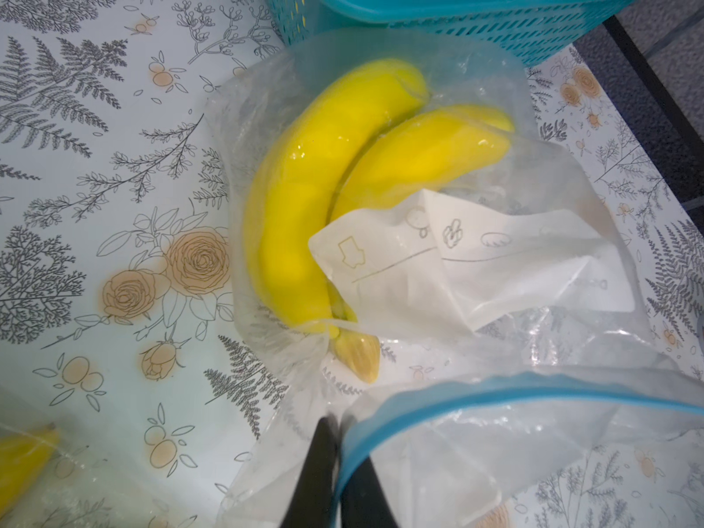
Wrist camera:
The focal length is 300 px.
> Let me know the depth of the label seen at [476, 265].
12.2 cm
> I'd like the distance from the camera to the point at [210, 287].
17.8 cm
> Estimate depth: the point at [69, 315].
15.1 cm
